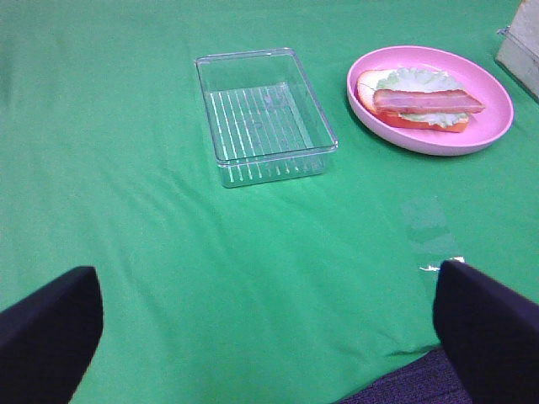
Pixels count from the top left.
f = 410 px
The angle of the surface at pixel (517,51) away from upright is 9°.
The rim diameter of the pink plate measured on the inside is 19.9 centimeters.
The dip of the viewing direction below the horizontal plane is 53°.
